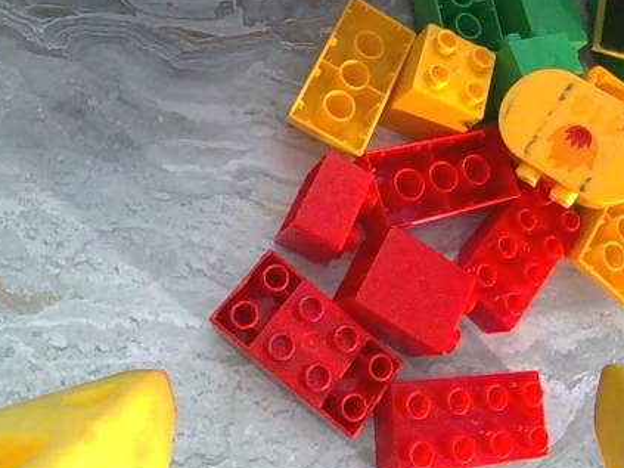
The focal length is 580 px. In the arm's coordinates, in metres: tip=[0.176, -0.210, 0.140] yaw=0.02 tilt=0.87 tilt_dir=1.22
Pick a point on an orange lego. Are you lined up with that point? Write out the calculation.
Orange lego: at (345, 92)
Spot straight below the gripper: (244, 395)
Offset right in the picture ~ 0.027 m
Offset up in the picture ~ 0.112 m
Picture right, in the arm's axes = (cos(yaw), sin(yaw)) = (cos(0.02), sin(0.02)) = (1.000, 0.020)
Picture up, in the arm's axes = (-sin(yaw), cos(yaw)) = (-0.020, 1.000)
Move = offset right * picture right + offset up * picture up = 0.027 * (1.000, 0.020) + 0.112 * (-0.020, 1.000) = (0.025, 0.113) m
Target = tip + move = (0.176, -0.210) + (0.025, 0.113) = (0.201, -0.097) m
Distance to move = sqrt(0.025**2 + 0.113**2) = 0.116 m
Lined up (within 0.02 m)? 0.116 >= 0.02, so no
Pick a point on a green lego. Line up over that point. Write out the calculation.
Green lego: at (536, 5)
Spot straight below the gripper: (244, 395)
Offset right in the picture ~ 0.114 m
Offset up in the picture ~ 0.169 m
Picture right, in the arm's axes = (cos(yaw), sin(yaw)) = (cos(0.02), sin(0.02)) = (1.000, 0.020)
Picture up, in the arm's axes = (-sin(yaw), cos(yaw)) = (-0.020, 1.000)
Move = offset right * picture right + offset up * picture up = 0.114 * (1.000, 0.020) + 0.169 * (-0.020, 1.000) = (0.111, 0.171) m
Target = tip + move = (0.176, -0.210) + (0.111, 0.171) = (0.287, -0.039) m
Distance to move = sqrt(0.111**2 + 0.171**2) = 0.204 m
Already lined up (within 0.02 m)? 0.204 >= 0.02, so no
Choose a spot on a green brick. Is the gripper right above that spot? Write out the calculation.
Green brick: at (520, 56)
Spot straight below the gripper: (244, 395)
Offset right in the picture ~ 0.091 m
Offset up in the picture ~ 0.127 m
Picture right, in the arm's axes = (cos(yaw), sin(yaw)) = (cos(0.02), sin(0.02)) = (1.000, 0.020)
Picture up, in the arm's axes = (-sin(yaw), cos(yaw)) = (-0.020, 1.000)
Move = offset right * picture right + offset up * picture up = 0.091 * (1.000, 0.020) + 0.127 * (-0.020, 1.000) = (0.088, 0.129) m
Target = tip + move = (0.176, -0.210) + (0.088, 0.129) = (0.264, -0.081) m
Distance to move = sqrt(0.088**2 + 0.129**2) = 0.156 m
Lined up (within 0.02 m)? 0.156 >= 0.02, so no
